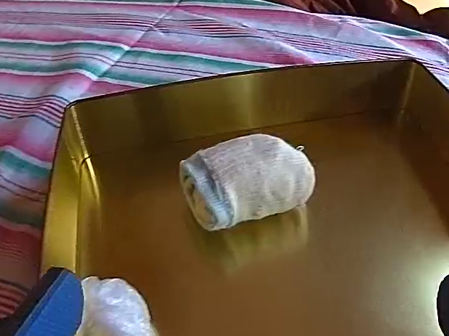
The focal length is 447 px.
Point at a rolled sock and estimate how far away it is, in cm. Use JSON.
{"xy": [247, 179], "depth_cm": 26.2}
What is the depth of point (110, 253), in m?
0.26
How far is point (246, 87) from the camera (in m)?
0.33
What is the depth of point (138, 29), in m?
0.49
